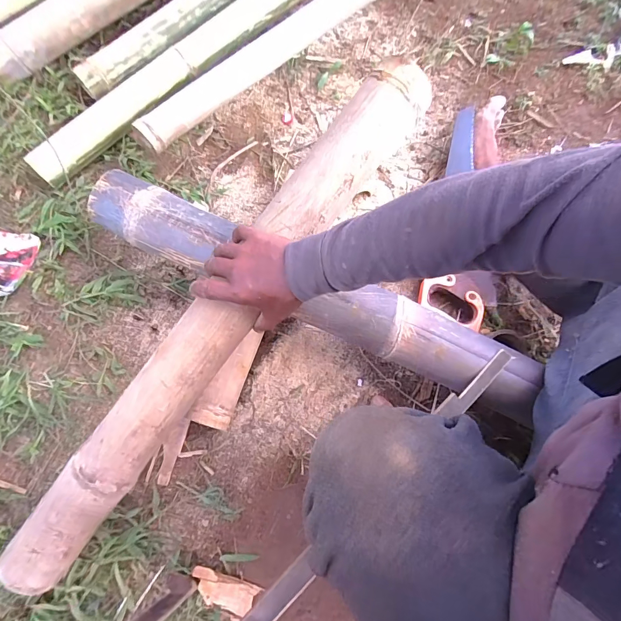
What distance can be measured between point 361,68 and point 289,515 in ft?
3.212

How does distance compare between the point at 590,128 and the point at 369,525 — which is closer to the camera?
the point at 369,525

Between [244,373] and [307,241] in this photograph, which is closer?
[307,241]

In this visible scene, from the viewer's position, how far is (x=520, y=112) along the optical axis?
865mm

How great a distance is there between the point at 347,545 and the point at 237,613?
1.497 feet

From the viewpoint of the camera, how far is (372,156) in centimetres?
47.6

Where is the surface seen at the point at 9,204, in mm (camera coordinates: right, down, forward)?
(-606, -213, 743)

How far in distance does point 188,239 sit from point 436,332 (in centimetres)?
39.0

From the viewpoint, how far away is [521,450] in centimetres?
60.1

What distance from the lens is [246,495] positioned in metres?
0.590

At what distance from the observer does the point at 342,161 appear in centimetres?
46.2

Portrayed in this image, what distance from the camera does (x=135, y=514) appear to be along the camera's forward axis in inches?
22.44

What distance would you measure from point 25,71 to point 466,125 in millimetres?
949

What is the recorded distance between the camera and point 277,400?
25.07 inches

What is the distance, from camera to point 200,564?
1.818ft

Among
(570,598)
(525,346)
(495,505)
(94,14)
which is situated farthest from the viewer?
(94,14)

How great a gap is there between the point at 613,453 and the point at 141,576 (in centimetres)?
62.7

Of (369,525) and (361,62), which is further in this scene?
(361,62)

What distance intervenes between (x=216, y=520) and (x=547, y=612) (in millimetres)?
510

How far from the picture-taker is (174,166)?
0.785m

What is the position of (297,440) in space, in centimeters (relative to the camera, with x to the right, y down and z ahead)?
(-2.1, 21.7, 61.6)

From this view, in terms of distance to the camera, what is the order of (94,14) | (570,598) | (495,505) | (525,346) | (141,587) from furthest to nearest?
(94,14), (525,346), (141,587), (495,505), (570,598)

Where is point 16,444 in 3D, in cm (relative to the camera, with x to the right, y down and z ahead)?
(-48.1, 22.0, 60.4)
